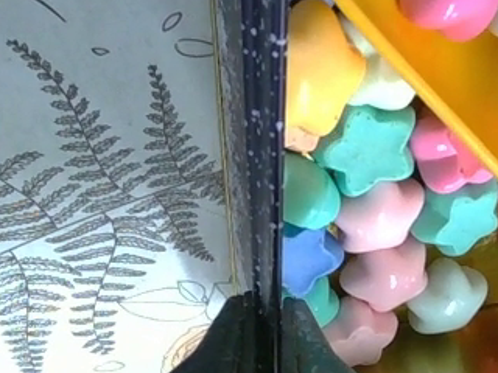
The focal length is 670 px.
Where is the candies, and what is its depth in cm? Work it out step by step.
Pixel: (366, 149)
Opposite edges: (315, 150), (410, 150)
Size in pixels = 410 − 315 = 95 px
Physical size ≈ 2.1 cm
Depth = focal length × physical size / size in pixels = 670 × 2.1 / 95 = 14.8 cm
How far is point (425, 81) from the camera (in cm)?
11.2
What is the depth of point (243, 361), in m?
0.103
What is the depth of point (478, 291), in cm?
17.6
